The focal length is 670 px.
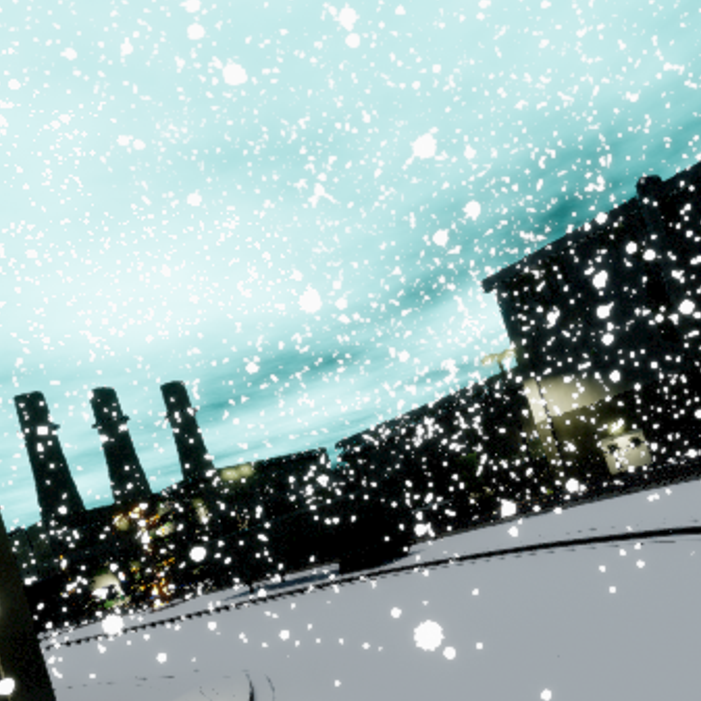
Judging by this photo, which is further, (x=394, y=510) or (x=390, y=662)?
(x=394, y=510)

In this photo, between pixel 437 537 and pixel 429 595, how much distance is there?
18.2m

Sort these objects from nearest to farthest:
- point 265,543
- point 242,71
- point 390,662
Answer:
point 242,71, point 390,662, point 265,543

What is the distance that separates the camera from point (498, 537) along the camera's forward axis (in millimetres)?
25791

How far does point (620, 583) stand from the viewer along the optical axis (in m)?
12.5

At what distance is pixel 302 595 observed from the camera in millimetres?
30204

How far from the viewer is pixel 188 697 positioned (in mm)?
13817

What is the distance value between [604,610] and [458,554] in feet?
45.9

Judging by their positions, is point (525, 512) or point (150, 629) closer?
point (525, 512)

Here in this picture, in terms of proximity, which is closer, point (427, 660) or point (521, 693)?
point (521, 693)

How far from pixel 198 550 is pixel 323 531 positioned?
24.9 meters

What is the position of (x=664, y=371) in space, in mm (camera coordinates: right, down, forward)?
(19506, 1393, 39585)

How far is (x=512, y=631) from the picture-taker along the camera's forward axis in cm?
1158

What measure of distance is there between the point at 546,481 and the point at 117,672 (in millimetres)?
31306

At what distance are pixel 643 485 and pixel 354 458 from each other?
46842mm

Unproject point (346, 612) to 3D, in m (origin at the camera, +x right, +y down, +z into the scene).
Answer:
(-0.12, 8.57, 20.62)

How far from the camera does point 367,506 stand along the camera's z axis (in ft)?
98.1

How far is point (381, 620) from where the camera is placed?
17.1 meters

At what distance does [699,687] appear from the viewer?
21.5ft

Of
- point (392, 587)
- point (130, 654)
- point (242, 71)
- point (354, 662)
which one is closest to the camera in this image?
point (242, 71)

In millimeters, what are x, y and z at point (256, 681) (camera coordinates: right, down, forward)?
(-2100, 7460, 14205)

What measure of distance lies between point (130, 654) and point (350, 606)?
512 inches

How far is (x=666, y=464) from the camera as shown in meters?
34.0
